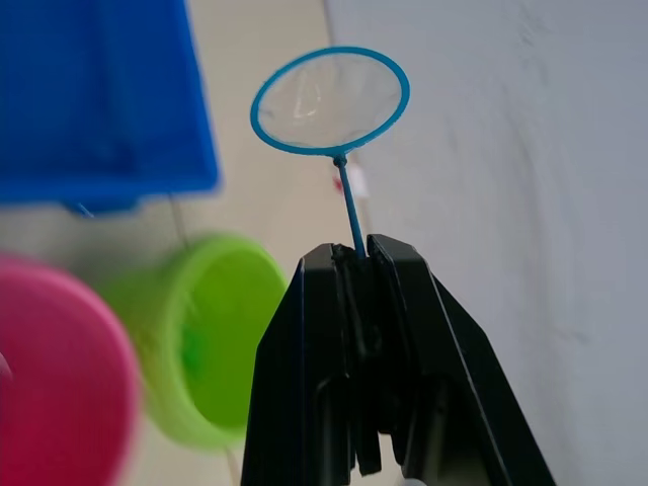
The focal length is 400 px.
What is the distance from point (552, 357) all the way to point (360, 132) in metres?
0.575

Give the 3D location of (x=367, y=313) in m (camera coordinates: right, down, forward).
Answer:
(0.007, 0.013, 0.069)

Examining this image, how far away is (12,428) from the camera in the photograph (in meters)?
0.183

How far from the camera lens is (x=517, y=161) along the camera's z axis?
572 millimetres

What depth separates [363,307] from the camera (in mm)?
70

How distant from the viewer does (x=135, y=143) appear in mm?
286

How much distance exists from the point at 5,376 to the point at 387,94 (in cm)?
22.1

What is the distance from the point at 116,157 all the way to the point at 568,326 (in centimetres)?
60.8

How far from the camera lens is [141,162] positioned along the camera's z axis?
11.32 inches

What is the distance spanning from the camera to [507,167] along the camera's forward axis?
0.583 m

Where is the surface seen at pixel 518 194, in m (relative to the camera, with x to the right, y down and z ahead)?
(0.286, -0.066, 0.580)

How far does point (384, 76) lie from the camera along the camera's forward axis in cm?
17.6

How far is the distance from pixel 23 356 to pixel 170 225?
14.0cm

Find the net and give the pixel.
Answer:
(331, 101)

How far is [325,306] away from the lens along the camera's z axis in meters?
0.064
